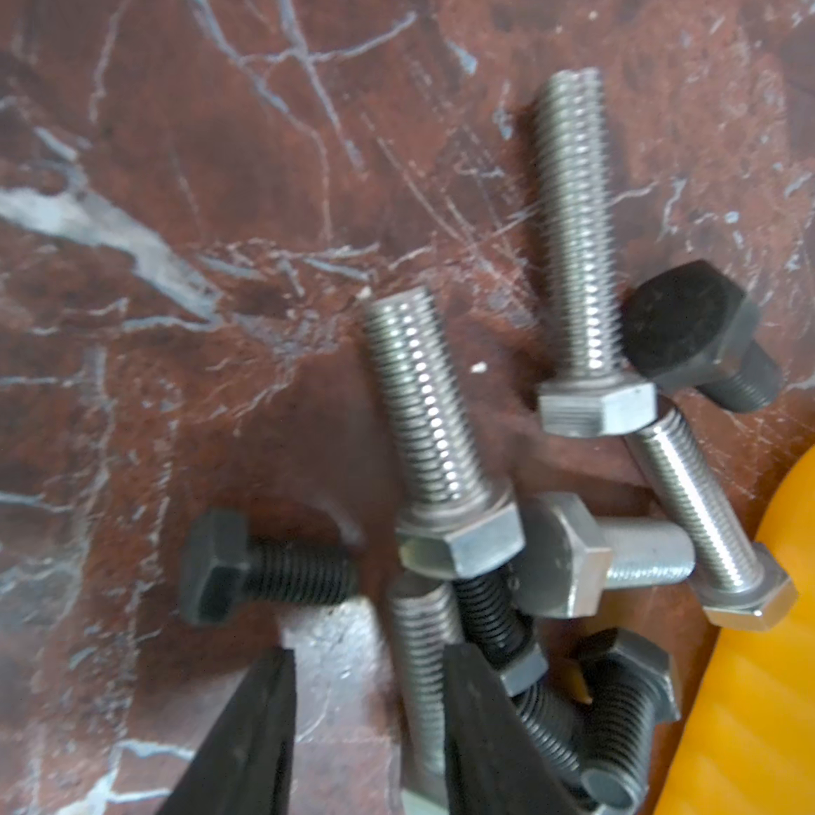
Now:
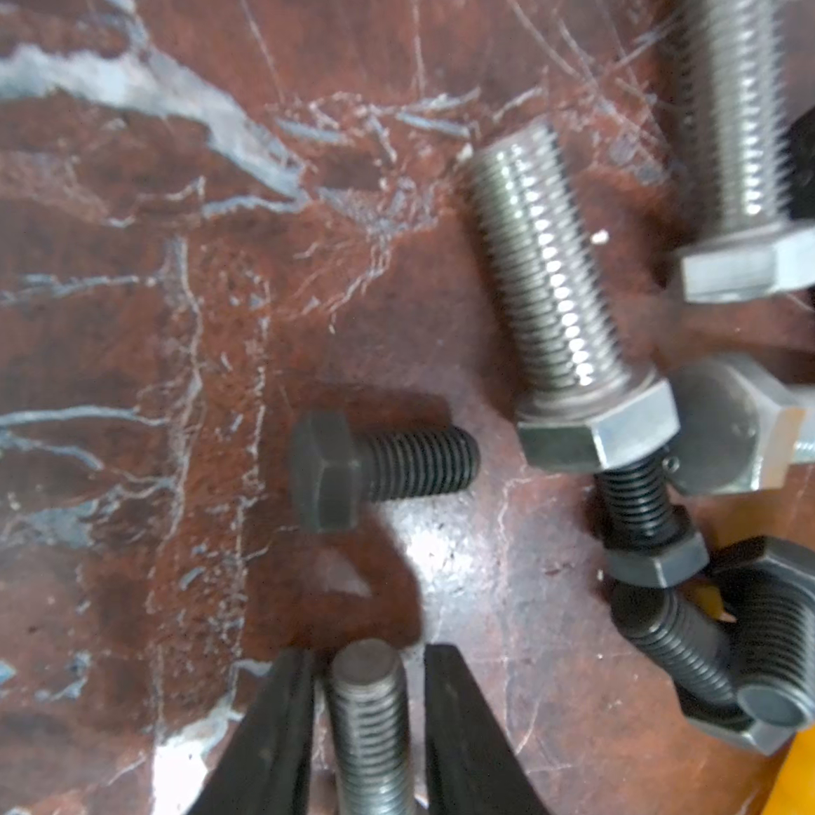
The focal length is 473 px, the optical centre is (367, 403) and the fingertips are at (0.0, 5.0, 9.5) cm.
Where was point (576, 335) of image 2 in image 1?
[447, 458]
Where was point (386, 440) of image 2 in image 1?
[277, 547]
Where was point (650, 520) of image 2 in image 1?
[499, 633]
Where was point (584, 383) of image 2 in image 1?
[455, 498]
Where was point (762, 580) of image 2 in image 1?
[612, 669]
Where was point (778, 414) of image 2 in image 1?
[588, 555]
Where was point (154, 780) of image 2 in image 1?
out of view
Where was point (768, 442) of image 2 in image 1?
[580, 578]
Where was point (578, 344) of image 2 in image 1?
[449, 465]
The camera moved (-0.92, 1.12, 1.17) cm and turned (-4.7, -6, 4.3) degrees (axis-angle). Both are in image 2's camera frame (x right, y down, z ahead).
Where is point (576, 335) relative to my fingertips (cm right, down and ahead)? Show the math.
Same point in image 1: (447, 458)
Lens distortion: small
Corrected for the turn = (447, 458) rotated by (4.7, 6, -4.3) degrees = (501, 412)
Shift in y = 412 - 335 = 77 px
Pixels from centre = 412 - 403 = 9 px
Depth = (focal length * move down - pixels from centre * move ahead) / shift = (473 * 1.12 - 9 * 1.17) / 77 = (529.76 - 10.53) / 77 = 519.23 / 77 = 6.7 cm
Right of the camera = (x - centre x) * depth / focal length = (576 - 367) * 6.7 / 473 = 3.0 cm
Down from the camera = (y - centre y) * depth / focal length = (335 - 403) * 6.7 / 473 = -1.0 cm
Offset = (right, down, depth) - fingertips = (3.0, -1.0, 6.7) - (0.0, 5.0, 9.5) = (3.0, -6.0, -2.8) cm
Between the fingers? no
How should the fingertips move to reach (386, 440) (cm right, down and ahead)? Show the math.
Same point in image 1: (277, 547)
Lens distortion: small, but non-square pixels can throw off triangulation
Depth: about 7.9 cm
Right of the camera = (x - centre x) * depth / focal length = (386 - 367) * 7.9 / 473 = 0.3 cm
Down from the camera = (y - centre y) * depth / focal length = (440 - 403) * 7.9 / 473 = 0.6 cm
Offset = (right, down, depth) - fingertips = (0.3, 0.6, 7.9) - (0.0, 5.0, 9.5) = (0.3, -4.4, -1.6) cm
Between the fingers? no
